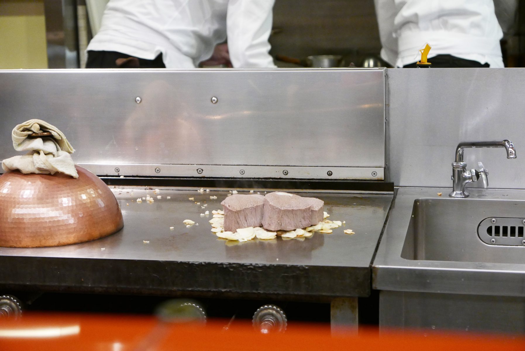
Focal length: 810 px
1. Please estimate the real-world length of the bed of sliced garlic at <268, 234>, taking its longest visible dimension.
0.3 m.
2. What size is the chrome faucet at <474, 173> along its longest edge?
0.2 m.
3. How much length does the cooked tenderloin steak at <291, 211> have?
0.1 m.
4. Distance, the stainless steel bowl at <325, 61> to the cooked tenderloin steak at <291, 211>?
1.3 m.
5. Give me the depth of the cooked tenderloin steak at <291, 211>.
1.6 m.
